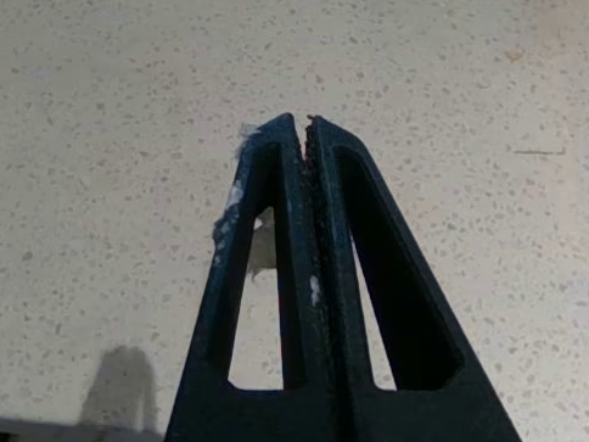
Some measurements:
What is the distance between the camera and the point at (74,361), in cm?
about 34.3 cm
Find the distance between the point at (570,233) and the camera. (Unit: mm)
about 387 mm
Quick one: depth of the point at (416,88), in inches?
about 16.4 in
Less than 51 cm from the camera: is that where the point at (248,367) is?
yes
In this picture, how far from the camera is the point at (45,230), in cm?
about 36.7 cm
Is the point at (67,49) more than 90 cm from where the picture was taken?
no
